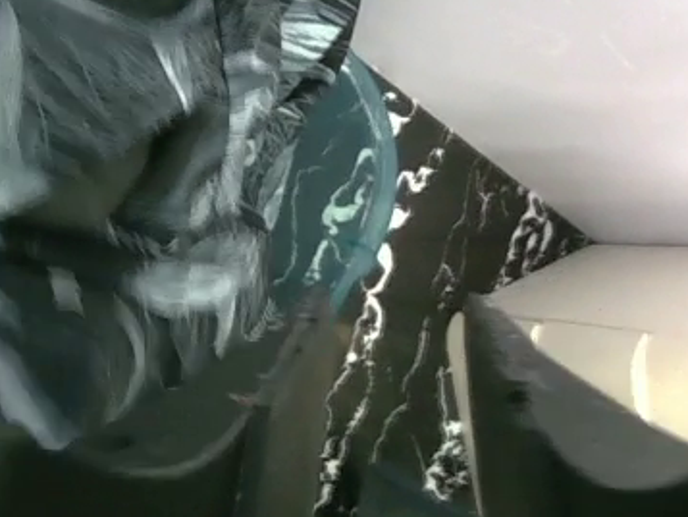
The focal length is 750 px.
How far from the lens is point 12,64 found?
9.91 inches

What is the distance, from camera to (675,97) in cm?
38.0

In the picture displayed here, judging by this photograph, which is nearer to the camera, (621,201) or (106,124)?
(106,124)

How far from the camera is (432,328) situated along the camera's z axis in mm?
531

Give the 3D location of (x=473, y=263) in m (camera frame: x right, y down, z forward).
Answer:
(0.096, 0.003, 0.552)

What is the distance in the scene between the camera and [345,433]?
49.1 cm

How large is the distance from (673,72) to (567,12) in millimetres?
64

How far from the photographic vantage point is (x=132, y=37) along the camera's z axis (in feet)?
0.832

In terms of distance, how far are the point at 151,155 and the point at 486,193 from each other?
33.4cm

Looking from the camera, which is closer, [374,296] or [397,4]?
[397,4]

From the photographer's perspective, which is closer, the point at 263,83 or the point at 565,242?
the point at 263,83

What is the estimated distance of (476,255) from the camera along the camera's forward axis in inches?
21.82

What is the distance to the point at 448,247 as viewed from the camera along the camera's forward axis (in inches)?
21.13

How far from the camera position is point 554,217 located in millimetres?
604

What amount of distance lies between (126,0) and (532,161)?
1.129 ft

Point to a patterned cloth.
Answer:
(24, 101)

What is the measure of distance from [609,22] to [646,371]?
19.7 centimetres

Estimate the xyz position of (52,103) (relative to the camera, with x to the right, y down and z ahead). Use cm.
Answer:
(-9.6, -5.2, 25.4)
